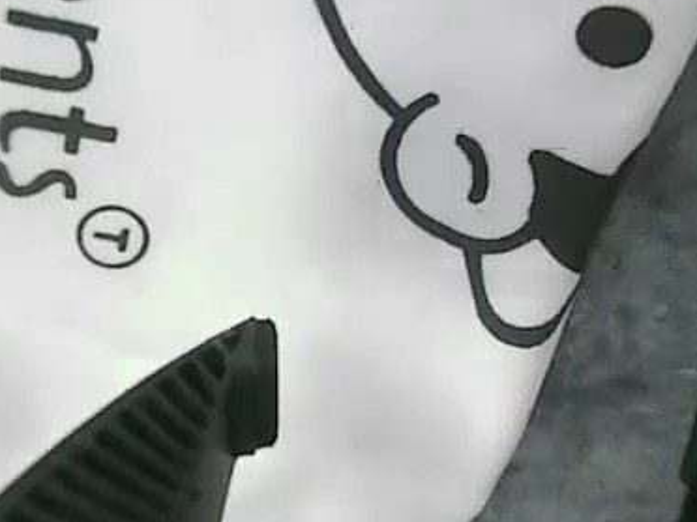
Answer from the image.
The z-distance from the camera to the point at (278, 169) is 153 millimetres.
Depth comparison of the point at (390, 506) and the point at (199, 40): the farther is the point at (390, 506).
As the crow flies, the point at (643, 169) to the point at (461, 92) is 36 millimetres.
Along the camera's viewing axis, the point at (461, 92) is 146 millimetres out.
